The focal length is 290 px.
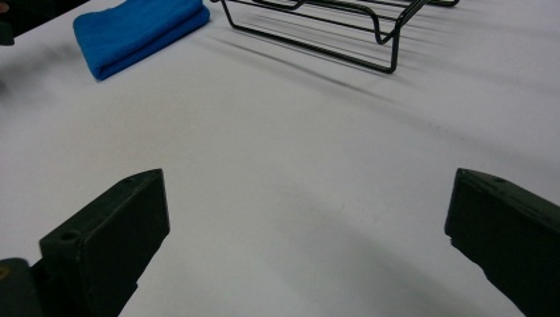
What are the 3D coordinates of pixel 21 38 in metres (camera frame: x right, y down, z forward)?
(-0.426, -0.197, 0.472)

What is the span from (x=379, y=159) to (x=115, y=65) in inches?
11.84

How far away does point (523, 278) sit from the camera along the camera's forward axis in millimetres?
66

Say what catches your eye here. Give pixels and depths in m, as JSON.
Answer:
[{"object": "cloth", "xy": [135, 29], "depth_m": 0.343}]

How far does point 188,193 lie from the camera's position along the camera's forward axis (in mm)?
188

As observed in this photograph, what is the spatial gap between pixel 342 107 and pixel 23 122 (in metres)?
0.328

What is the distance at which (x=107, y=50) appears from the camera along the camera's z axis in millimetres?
321

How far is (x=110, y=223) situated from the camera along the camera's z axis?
6.4cm

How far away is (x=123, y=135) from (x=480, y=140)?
26.1 cm

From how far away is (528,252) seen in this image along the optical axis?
0.209ft

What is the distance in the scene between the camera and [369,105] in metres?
0.202

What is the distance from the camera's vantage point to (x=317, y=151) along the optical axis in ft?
0.610

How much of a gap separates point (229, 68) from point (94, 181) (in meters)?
0.150

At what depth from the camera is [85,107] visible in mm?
288

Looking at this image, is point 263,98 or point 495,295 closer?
point 495,295

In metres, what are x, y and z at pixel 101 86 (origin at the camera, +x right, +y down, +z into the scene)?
(-0.193, -0.078, 0.308)

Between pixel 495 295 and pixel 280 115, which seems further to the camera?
pixel 280 115

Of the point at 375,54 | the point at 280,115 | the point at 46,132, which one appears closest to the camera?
the point at 280,115
